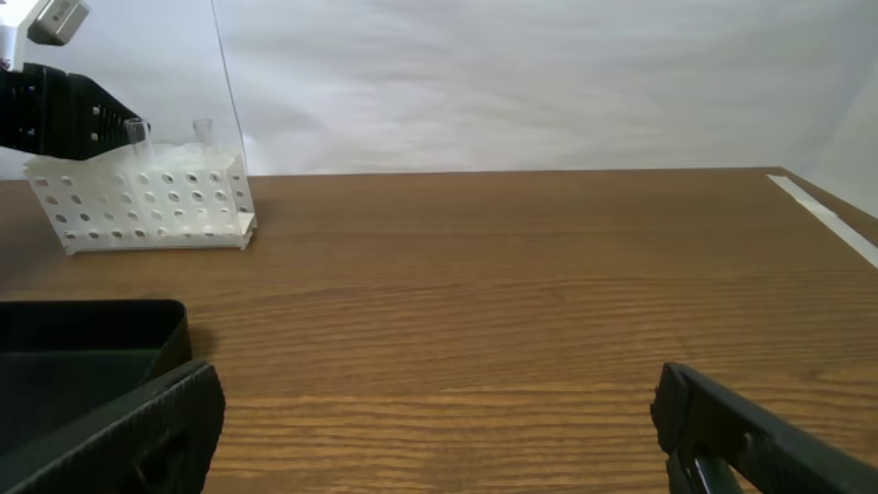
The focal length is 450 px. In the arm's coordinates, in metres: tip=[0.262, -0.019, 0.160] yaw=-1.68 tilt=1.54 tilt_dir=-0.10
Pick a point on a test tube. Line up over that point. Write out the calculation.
Test tube: pixel (135, 124)
Where the gripper would land: below the image
Offset right in the image ~ -0.284 m
Offset up in the image ~ 0.333 m
Image right, in the arm's axes = (cos(yaw), sin(yaw)) = (cos(-1.68), sin(-1.68)) = (-0.109, -0.994)
Image up, in the arm's axes = (-sin(yaw), cos(yaw)) = (0.994, -0.109)
Move = offset right * image right + offset up * image up = -0.284 * (-0.109, -0.994) + 0.333 * (0.994, -0.109) = (0.362, 0.246) m
Target = tip + move = (0.262, -0.019) + (0.362, 0.246) = (0.624, 0.227) m
Length of the move = sqrt(0.362**2 + 0.246**2) = 0.438 m
Already lined up (within 0.02 m)? 0.438 >= 0.02, so no
